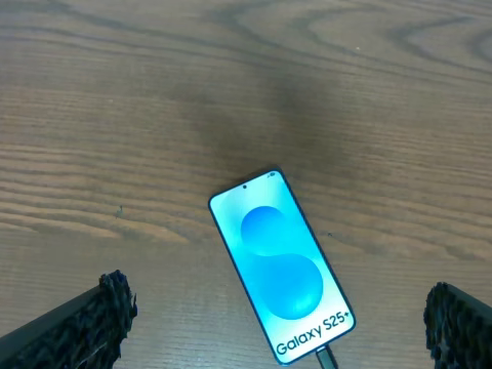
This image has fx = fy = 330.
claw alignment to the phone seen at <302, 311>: Right: 1 inch, then down: 6 inches.
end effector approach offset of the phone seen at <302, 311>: 5 inches.
